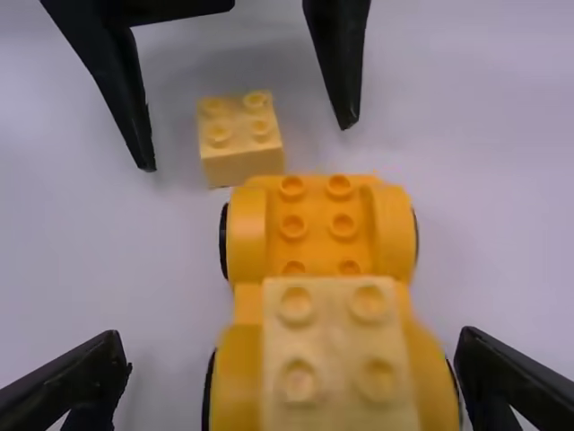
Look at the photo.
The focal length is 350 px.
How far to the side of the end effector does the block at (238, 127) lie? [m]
0.021 m left
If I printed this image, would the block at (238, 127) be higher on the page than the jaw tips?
yes
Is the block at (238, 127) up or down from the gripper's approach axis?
up
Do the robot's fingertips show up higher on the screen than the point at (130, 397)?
yes
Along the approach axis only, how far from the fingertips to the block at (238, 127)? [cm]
approximately 7.0 cm
